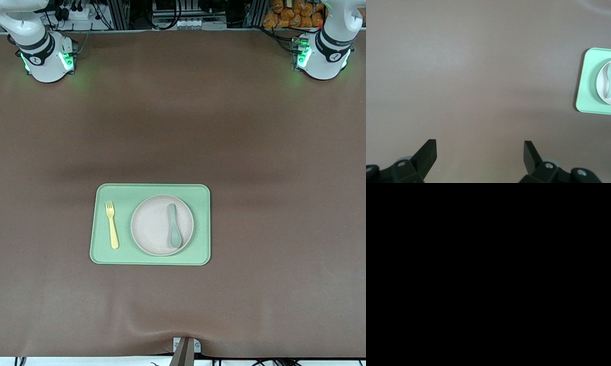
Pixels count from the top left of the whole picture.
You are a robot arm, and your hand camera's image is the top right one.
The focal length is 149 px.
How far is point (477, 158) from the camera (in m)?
0.661
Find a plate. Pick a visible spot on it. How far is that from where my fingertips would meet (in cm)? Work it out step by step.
Where the fingertips would meet: pixel (480, 148), depth ~ 16.4 cm
Plate: pixel (604, 76), depth ~ 58.3 cm
Forward = object depth - fingertip depth = 58.3 - 16.4 = 41.9 cm
Right of the fingertips ~ 46.4 cm
Down from the fingertips ~ -12.9 cm
Distance = sqrt(forward**2 + right**2 + down**2) = sqrt(41.9**2 + 46.4**2 + (-12.9)**2) = 63.8 cm
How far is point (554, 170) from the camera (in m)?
0.101
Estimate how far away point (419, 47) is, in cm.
59.3
